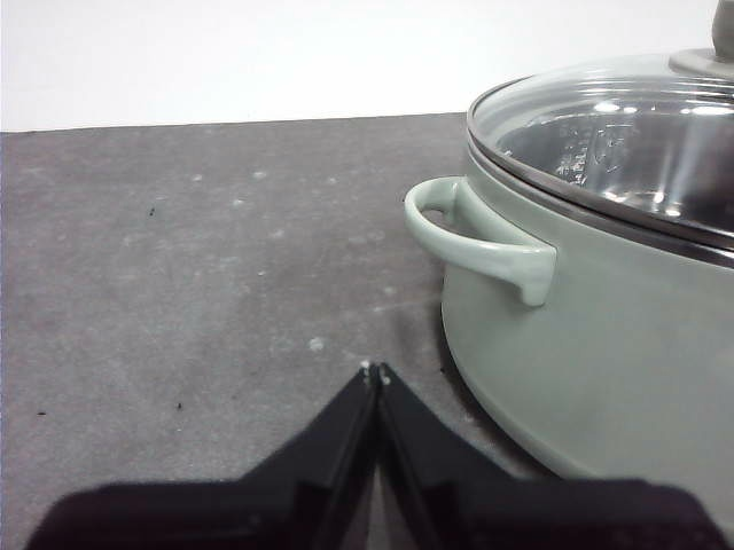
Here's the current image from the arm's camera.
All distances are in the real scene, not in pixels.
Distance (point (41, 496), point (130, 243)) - 0.24 metres.
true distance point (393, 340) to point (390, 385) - 0.21 metres.
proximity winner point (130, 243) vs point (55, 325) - Point (55, 325).
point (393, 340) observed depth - 0.33 metres.
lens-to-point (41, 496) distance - 0.24 metres.
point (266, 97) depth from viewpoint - 0.71 metres.
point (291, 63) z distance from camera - 0.69 metres.
